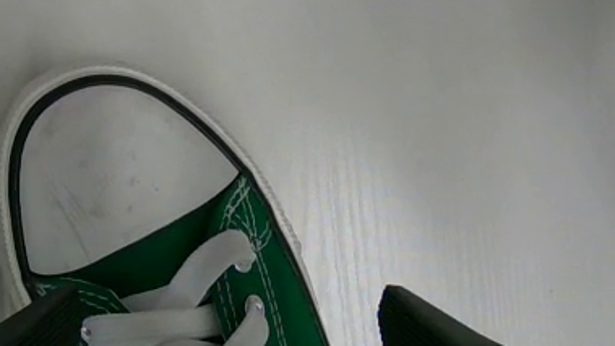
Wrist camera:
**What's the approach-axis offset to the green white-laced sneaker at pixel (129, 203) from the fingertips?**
approximately 0.042 meters

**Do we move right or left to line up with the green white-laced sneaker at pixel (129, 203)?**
left

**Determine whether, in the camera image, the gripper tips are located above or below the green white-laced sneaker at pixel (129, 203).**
below

